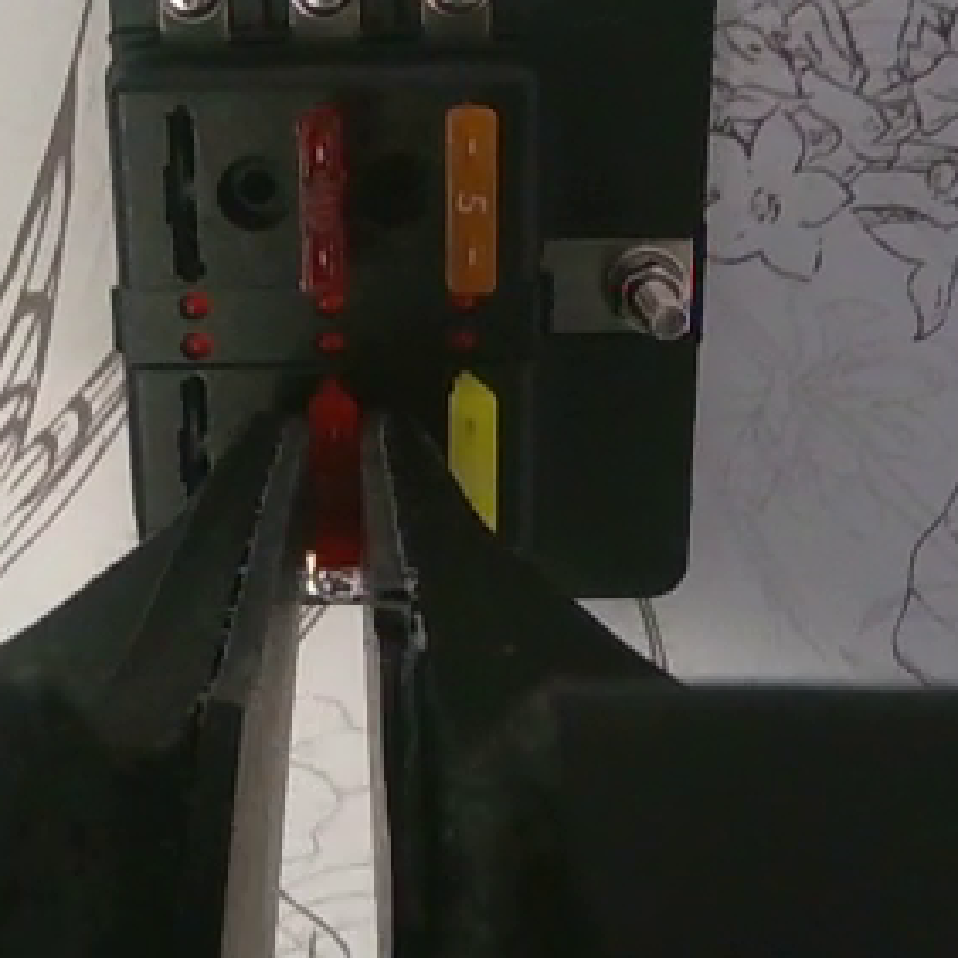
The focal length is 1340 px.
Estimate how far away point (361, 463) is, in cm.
13.9
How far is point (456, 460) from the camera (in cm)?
15.1
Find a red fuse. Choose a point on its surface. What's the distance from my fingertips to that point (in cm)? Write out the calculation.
Where the fingertips would meet: at (296, 448), depth ≈ 14.9 cm
Red fuse: at (324, 246), depth ≈ 14.5 cm
Forward = object depth - fingertip depth = 14.5 - 14.9 = -0.4 cm
Right of the fingertips ≈ 0.3 cm
Down from the fingertips ≈ -2.2 cm
Straight-line distance = sqrt(forward^2 + right^2 + down^2) = sqrt((-0.4)^2 + 0.3^2 + (-2.2)^2) = 2.3 cm
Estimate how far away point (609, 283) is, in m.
0.161
